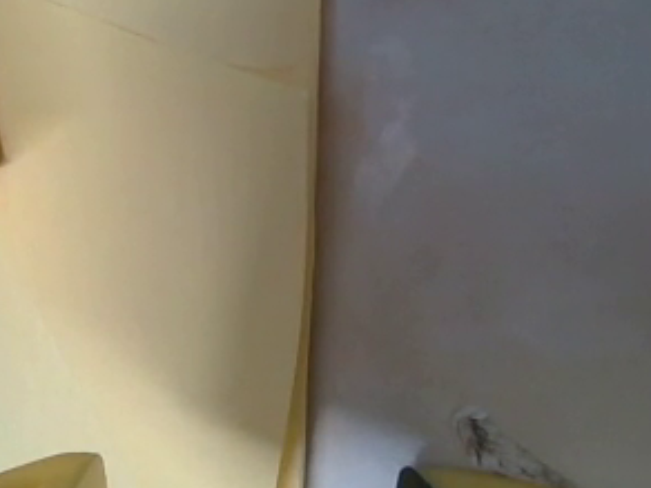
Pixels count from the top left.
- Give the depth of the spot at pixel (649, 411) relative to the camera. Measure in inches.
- 3.0in.
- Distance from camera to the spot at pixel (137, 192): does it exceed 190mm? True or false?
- False.
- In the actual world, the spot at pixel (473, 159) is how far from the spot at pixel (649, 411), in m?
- They're about 0.025m apart.
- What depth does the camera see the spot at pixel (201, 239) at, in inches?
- Its depth is about 3.9in.
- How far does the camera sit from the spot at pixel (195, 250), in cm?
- It's about 10.1cm away.
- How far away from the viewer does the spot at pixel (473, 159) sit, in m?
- 0.076m from the camera.
